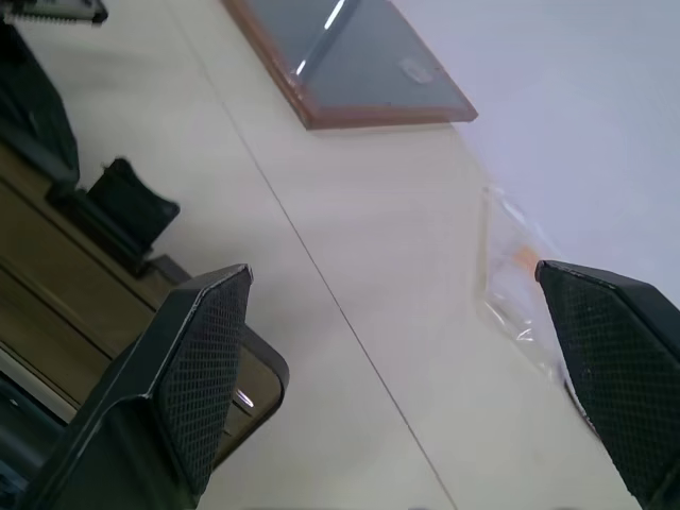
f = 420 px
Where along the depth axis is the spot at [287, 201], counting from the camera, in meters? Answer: Around 0.360 m
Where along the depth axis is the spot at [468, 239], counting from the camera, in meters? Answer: Around 0.488 m
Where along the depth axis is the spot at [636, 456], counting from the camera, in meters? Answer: Around 0.069 m
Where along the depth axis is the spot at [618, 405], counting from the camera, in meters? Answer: Around 0.073 m
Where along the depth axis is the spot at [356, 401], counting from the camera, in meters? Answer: Around 0.287 m
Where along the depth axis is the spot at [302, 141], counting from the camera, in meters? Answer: Around 0.418 m
